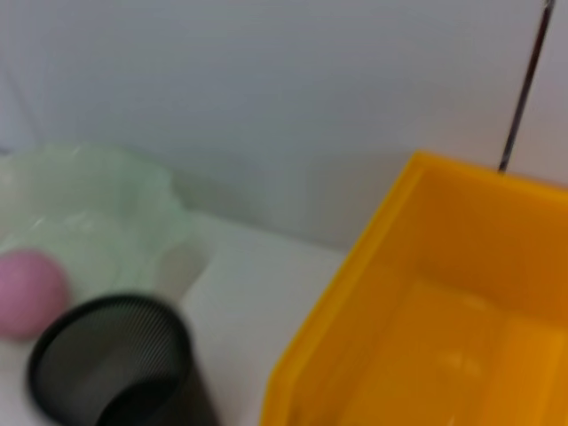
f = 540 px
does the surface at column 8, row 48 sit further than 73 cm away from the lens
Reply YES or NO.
NO
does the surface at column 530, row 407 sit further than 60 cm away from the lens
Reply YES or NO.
NO
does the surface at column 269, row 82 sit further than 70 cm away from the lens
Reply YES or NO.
NO
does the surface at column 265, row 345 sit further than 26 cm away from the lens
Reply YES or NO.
YES
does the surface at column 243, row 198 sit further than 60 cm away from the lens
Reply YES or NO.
NO
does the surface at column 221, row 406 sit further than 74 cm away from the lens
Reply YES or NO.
NO
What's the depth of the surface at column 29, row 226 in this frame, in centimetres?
46.9
